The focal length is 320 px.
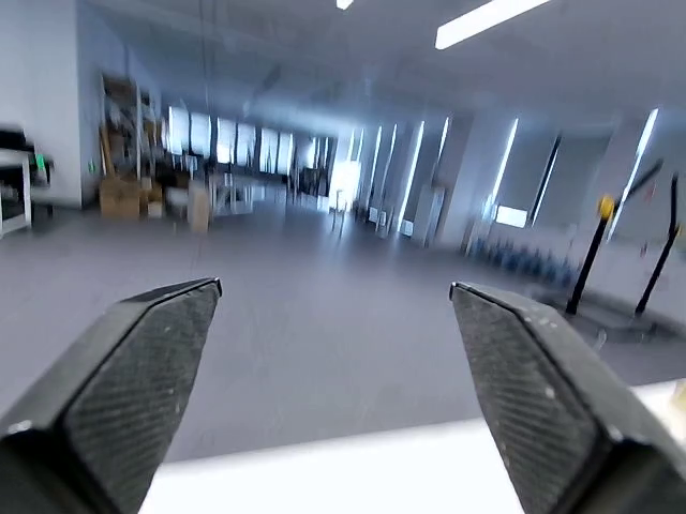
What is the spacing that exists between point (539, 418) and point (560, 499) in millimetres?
12

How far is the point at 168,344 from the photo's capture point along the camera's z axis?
0.073 m

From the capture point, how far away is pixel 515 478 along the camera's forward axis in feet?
0.213

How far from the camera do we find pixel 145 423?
0.210 feet

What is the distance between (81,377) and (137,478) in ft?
0.077

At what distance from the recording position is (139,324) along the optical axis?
0.064 m

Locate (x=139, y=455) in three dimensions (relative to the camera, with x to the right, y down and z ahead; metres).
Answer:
(-0.039, 0.034, 0.062)

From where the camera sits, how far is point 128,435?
0.059 meters

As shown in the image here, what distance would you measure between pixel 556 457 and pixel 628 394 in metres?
0.015

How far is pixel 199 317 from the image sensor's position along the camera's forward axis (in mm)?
89

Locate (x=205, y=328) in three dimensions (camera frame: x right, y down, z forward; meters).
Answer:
(-0.040, 0.015, 0.092)

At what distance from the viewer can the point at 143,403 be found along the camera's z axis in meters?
0.063

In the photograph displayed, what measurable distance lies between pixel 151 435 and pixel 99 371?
2.1cm

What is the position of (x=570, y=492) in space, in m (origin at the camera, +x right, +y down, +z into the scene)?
(0.035, 0.033, 0.050)

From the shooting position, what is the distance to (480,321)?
8.1 cm

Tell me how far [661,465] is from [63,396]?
0.084 meters

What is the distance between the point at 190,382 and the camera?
3.23 inches

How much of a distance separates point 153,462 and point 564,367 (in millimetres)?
80
